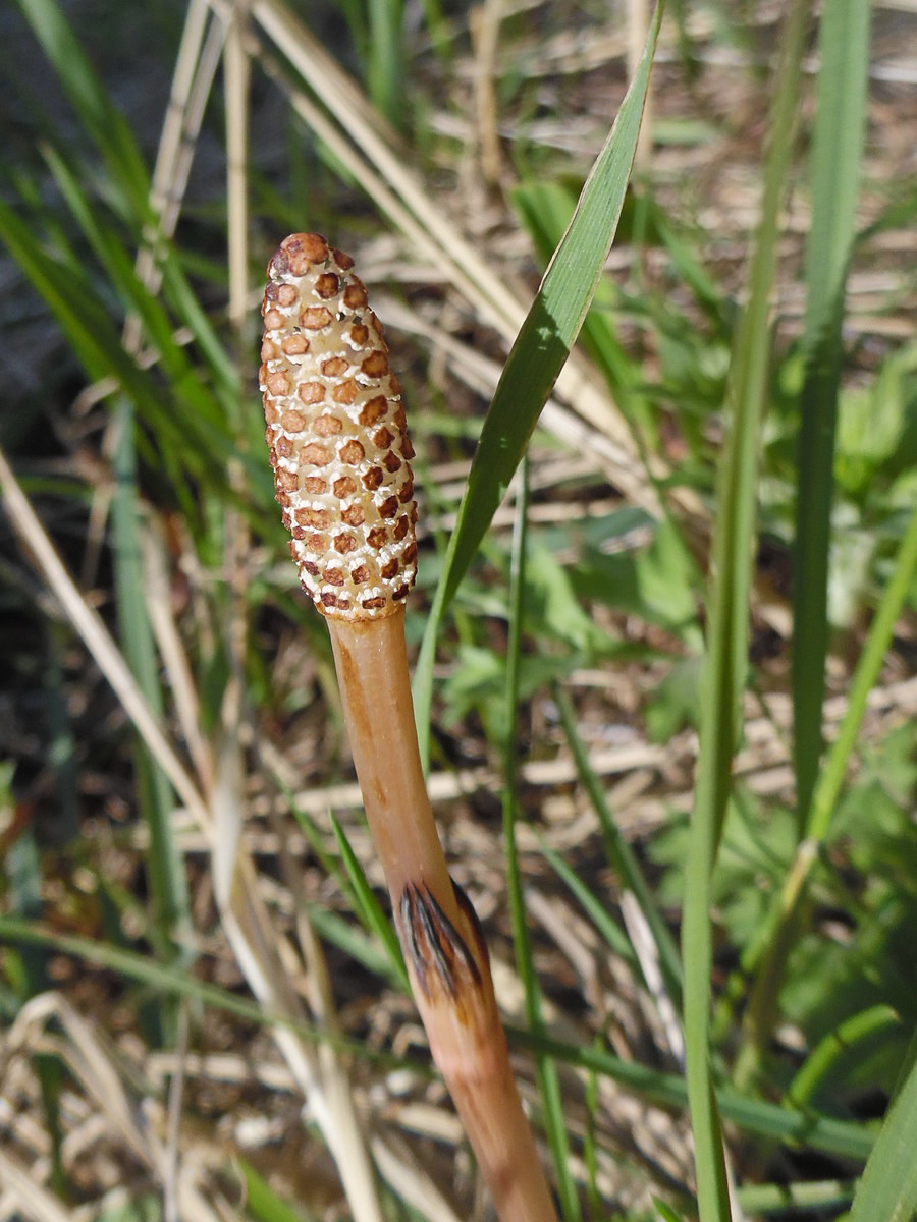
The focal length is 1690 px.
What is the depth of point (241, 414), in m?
0.203
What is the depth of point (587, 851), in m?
0.192
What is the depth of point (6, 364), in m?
0.265
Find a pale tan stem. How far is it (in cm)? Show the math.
Pixel: (389, 754)
Endpoints: (360, 622), (450, 918)
Size in pixels = sqrt((450 - 360)**2 + (918 - 622)**2) = 309 px
Actual size ~ 1.9 cm
Distance = focal length * actual size / size in pixels = 1690 * 1.9 / 309 = 10.4 cm
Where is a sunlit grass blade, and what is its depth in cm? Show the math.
Pixel: (147, 678)
Endpoints: (117, 404), (166, 1025)
Size in pixels = sqrt((166 - 117)**2 + (1025 - 404)**2) = 623 px
Actual size ~ 7.2 cm
Distance = focal length * actual size / size in pixels = 1690 * 7.2 / 623 = 19.5 cm
